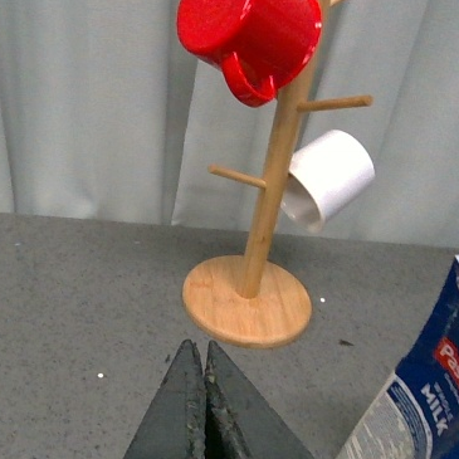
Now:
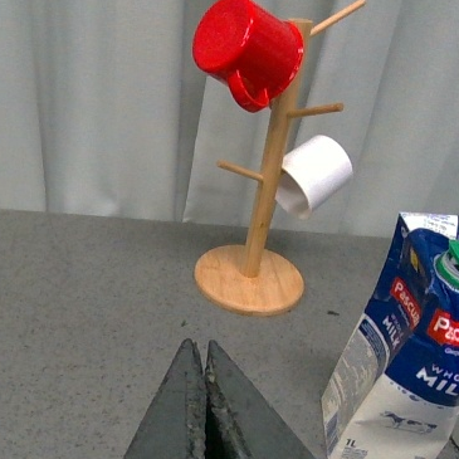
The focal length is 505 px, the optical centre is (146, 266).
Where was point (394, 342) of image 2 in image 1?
[438, 424]
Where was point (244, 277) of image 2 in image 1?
[241, 298]
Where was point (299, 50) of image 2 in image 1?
[317, 25]
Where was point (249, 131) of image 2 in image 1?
[249, 122]
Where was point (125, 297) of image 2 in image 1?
[99, 323]
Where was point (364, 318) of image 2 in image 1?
[394, 380]
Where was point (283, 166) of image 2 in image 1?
[290, 170]
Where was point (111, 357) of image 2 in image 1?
[77, 407]
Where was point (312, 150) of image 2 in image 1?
[325, 147]
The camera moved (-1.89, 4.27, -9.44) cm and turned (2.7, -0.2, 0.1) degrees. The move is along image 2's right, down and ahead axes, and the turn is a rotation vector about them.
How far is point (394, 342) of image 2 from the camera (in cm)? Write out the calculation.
Match in image 1: (438, 424)
Lens distortion: small
With the camera's turn undone = (438, 424) rotated by (-2.7, 0.2, -0.1) degrees = (445, 450)
Shift in y = 450 − 342 = 108 px
Pixels from centre = 450 − 266 = 184 px
Depth = (focal length × move down − pixels from centre × move ahead) / shift = (505 × 4.27 − 184 × (-9.44)) / 108 = (2156.35 − (-1736.96)) / 108 = 3893.31 / 108 = 36.0 cm
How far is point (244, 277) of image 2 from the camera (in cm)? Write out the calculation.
Match in image 1: (241, 298)
Lens distortion: small
With the camera's turn undone = (241, 298) rotated by (-2.7, 0.2, -0.1) degrees = (243, 322)
Shift in y = 322 − 277 = 45 px
Pixels from centre = 322 − 266 = 56 px
Depth = (focal length × move down − pixels from centre × move ahead) / shift = (505 × 4.27 − 56 × (-9.44)) / 45 = (2156.35 − (-528.64)) / 45 = 2684.99 / 45 = 59.7 cm
